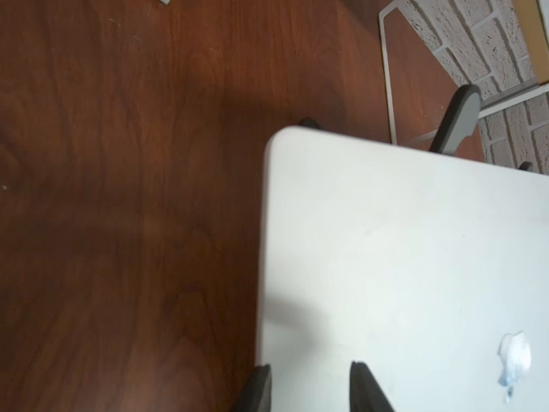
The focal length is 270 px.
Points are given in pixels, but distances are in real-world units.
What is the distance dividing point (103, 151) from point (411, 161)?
15.3cm

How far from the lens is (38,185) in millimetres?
134

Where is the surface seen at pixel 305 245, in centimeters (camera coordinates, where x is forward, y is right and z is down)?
(10.7, 1.3, 1.5)

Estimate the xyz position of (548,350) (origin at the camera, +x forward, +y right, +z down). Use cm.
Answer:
(14.9, 17.8, 8.8)

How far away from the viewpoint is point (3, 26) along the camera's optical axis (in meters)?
0.141

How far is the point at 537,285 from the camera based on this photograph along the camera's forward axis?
14.8 centimetres

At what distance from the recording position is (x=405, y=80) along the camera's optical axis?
0.406 m

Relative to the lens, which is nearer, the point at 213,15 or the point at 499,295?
the point at 499,295

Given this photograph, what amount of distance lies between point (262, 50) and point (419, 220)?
18.4 cm

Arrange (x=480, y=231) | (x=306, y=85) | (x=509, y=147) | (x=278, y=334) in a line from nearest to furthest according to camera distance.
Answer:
1. (x=278, y=334)
2. (x=480, y=231)
3. (x=306, y=85)
4. (x=509, y=147)

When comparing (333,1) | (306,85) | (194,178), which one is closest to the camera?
(194,178)

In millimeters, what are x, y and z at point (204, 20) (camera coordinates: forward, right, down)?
(205, -47, -121)

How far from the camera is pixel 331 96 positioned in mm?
280

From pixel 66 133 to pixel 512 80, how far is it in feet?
2.880

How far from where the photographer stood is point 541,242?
0.494ft

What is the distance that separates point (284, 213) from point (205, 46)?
15.1cm

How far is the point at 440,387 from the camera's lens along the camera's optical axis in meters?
0.122

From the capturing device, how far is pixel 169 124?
0.570 feet

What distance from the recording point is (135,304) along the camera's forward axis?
143 mm

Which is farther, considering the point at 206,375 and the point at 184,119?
the point at 184,119

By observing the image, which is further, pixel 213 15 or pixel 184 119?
pixel 213 15

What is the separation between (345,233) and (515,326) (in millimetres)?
129

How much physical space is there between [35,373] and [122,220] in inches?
2.54
